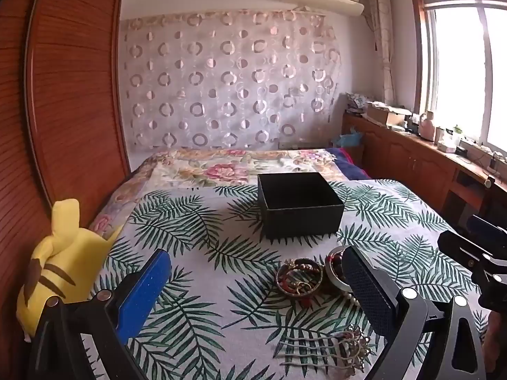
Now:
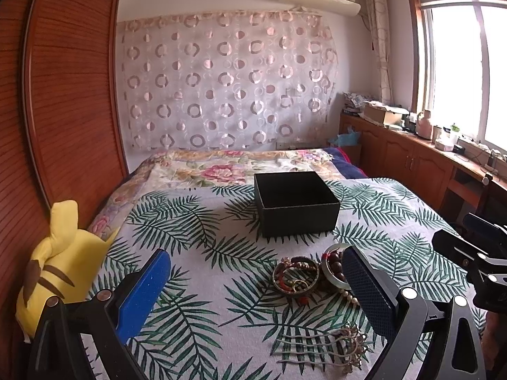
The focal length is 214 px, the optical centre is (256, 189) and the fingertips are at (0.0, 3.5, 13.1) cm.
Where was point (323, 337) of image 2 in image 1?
[327, 339]
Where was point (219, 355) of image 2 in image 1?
[222, 357]
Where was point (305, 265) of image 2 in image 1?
[309, 267]
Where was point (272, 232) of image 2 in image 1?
[275, 233]
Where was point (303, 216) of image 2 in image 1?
[307, 217]
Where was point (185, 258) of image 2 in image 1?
[188, 258]
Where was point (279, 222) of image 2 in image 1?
[283, 223]
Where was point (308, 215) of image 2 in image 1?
[312, 216]
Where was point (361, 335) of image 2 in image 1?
[364, 338]
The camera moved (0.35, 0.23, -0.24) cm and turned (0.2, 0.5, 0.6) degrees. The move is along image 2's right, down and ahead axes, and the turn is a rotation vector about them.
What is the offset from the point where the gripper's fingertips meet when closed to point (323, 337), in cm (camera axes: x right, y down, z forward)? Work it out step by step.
Match in image 1: (327, 339)
Lens distortion: too large to triangulate
Depth ≈ 18.4 cm
Right of the camera ≈ 7.4 cm
Down from the camera ≈ 16.2 cm
From the fingertips = (right, down, depth) − fingertips = (7.4, 16.2, 18.4) − (0.0, 3.5, 13.1) = (7.4, 12.7, 5.3) cm
Between the fingers? no
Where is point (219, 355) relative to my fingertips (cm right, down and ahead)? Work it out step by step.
Match in image 1: (222, 357)
Lens distortion: too large to triangulate
Depth ≈ 16.8 cm
Right of the camera ≈ -3.9 cm
Down from the camera ≈ 17.1 cm
From the fingertips = (right, down, depth) − fingertips = (-3.9, 17.1, 16.8) − (0.0, 3.5, 13.1) = (-3.9, 13.6, 3.7) cm
Between the fingers? no
